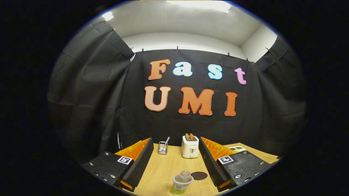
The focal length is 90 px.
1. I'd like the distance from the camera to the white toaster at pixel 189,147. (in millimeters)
510
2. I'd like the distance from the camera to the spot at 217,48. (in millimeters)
1423
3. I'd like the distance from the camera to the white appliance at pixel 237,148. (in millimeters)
556
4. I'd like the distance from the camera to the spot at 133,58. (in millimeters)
1089
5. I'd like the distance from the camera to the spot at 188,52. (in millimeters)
1073
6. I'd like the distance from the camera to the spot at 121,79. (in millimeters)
909
